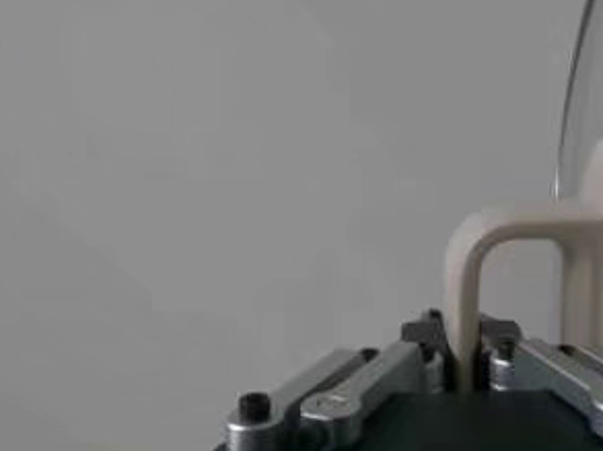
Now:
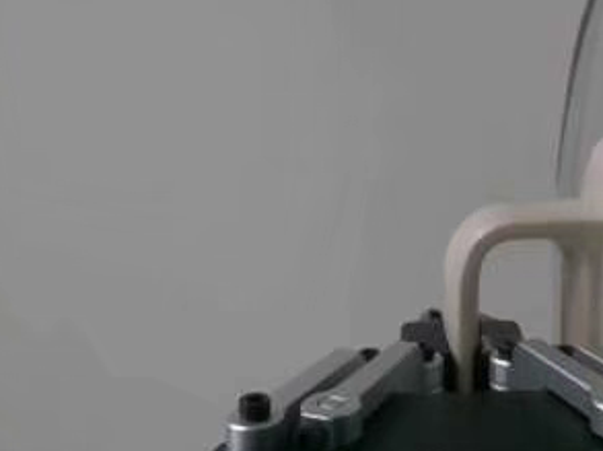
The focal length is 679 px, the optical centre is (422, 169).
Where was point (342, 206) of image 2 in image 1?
out of view
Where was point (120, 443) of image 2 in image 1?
out of view
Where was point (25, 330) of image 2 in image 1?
out of view
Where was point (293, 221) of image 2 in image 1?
out of view
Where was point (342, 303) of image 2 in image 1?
out of view
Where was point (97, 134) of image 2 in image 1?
out of view
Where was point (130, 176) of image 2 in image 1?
out of view
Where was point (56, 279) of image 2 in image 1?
out of view
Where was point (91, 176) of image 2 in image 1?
out of view
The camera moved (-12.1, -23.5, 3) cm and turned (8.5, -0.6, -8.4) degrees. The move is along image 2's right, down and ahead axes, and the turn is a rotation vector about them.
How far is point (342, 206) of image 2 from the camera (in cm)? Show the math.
Match in image 1: out of view, so can't triangulate
Estimated depth ~ 56.7 cm
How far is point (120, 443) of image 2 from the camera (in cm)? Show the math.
Match in image 1: out of view, so can't triangulate
Estimated depth ~ 61.3 cm
